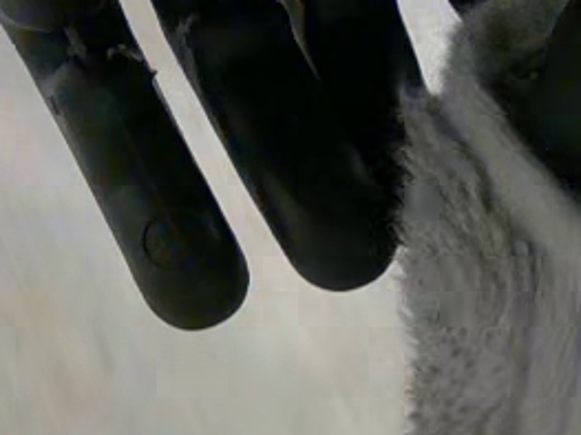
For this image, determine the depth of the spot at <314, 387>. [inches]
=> I'd estimate 22.3 inches.
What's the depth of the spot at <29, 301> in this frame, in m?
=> Roughly 0.629 meters.
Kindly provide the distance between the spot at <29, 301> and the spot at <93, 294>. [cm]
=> Straight line: 4.4 centimeters.
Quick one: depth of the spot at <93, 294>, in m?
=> Somewhere near 0.625 meters.
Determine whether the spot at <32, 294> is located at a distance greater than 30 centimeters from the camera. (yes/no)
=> Yes.
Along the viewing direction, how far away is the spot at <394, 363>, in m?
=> Approximately 0.566 meters.
